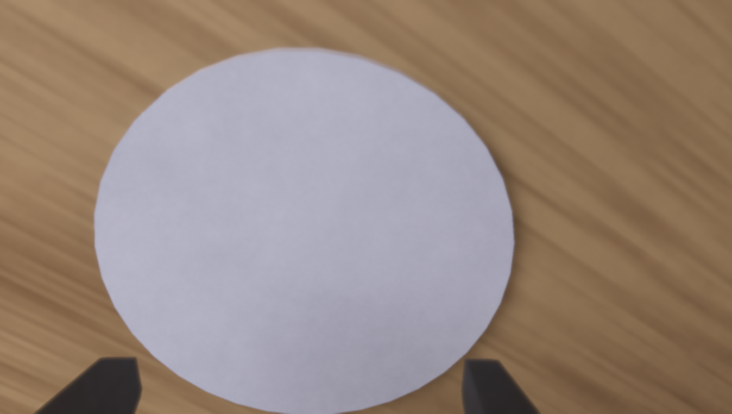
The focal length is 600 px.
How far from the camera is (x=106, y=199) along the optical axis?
0.134 m

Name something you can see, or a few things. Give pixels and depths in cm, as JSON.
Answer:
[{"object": "coaster", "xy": [304, 231], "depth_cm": 13.8}]

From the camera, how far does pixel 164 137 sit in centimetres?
12.8

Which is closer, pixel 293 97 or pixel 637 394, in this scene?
pixel 293 97

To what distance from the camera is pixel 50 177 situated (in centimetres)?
13.5

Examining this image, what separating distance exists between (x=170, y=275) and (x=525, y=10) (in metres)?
0.099

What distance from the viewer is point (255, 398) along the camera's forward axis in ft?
0.526

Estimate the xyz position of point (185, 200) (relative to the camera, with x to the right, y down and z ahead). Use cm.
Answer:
(-4.1, -0.1, 13.4)

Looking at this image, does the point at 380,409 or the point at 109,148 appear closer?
the point at 109,148

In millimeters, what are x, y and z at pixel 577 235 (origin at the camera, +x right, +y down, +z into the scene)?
(51, 7, 145)

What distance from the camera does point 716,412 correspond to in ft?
0.564

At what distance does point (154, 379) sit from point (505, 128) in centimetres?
11.3

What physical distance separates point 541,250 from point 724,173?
0.147 ft

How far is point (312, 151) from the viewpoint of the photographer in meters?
0.130

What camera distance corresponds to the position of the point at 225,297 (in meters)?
0.146

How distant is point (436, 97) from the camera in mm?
125

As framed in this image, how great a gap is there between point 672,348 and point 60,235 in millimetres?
159
